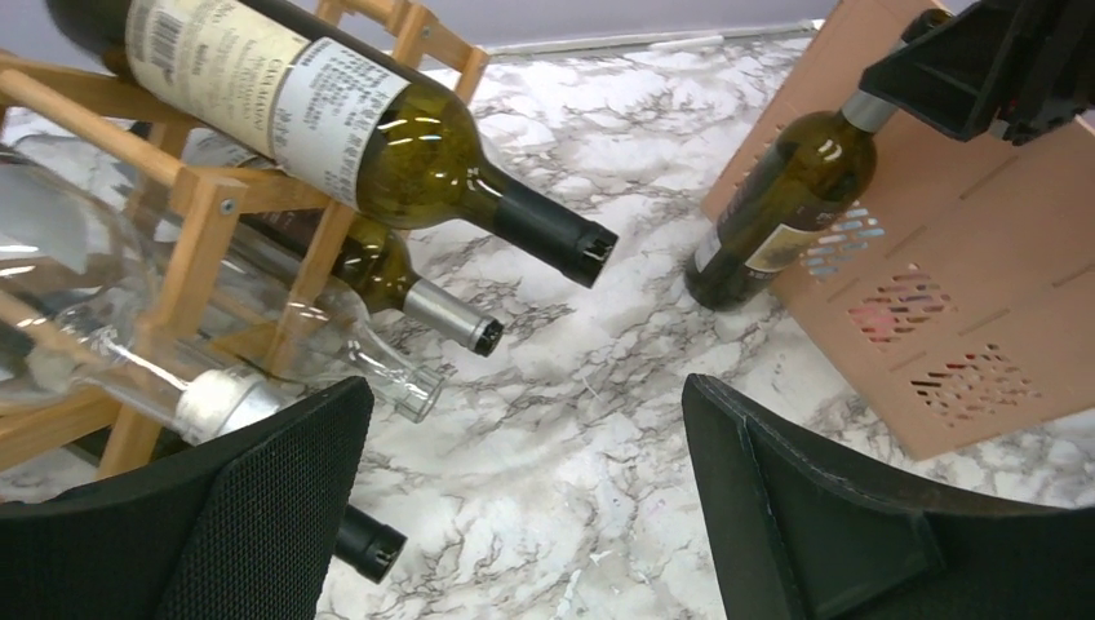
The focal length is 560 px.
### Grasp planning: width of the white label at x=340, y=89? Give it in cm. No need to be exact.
~4 centimetres

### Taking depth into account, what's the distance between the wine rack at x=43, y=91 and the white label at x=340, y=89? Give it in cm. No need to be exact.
~13 centimetres

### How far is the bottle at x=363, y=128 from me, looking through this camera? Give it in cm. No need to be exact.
~24 centimetres

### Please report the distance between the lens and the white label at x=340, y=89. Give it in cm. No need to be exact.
~24 centimetres

